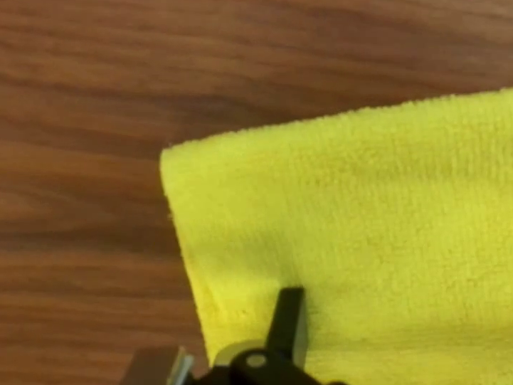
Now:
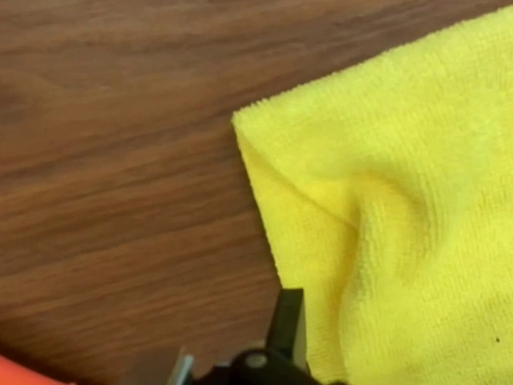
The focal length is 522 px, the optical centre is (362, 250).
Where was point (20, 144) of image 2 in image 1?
out of view
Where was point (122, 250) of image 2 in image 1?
out of view
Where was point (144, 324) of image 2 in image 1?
out of view
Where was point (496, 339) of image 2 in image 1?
out of view
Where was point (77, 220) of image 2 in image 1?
out of view
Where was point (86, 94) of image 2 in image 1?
out of view
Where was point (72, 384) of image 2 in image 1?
out of view
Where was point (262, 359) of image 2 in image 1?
on the gripper
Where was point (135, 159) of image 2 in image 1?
out of view
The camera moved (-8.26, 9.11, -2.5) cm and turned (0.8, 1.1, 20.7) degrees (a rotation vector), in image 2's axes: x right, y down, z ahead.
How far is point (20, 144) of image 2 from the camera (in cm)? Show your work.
Same point in image 1: out of view, so can't triangulate
Depth: about 17.0 cm
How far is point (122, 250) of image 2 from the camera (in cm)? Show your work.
Same point in image 1: out of view, so can't triangulate
Depth: about 18.4 cm
